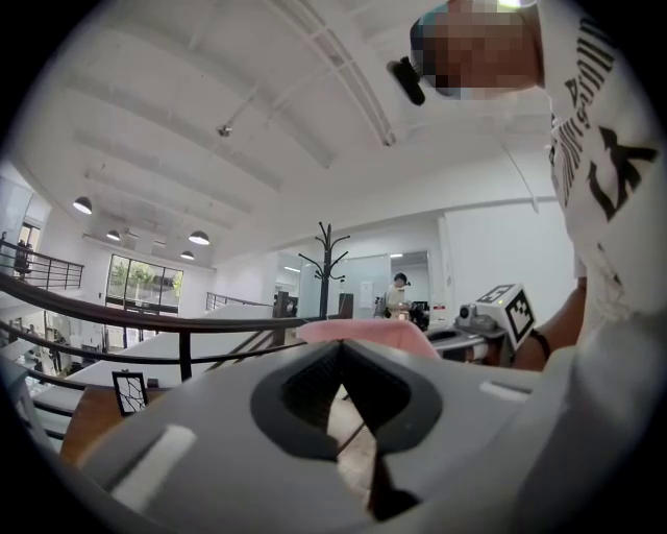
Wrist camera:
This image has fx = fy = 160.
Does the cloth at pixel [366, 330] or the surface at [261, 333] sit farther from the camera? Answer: I think the surface at [261, 333].
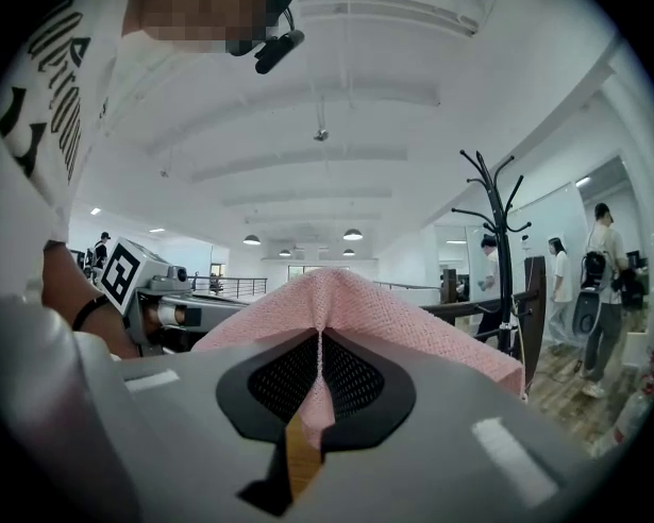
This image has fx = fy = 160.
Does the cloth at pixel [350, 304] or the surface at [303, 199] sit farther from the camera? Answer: I think the surface at [303, 199].
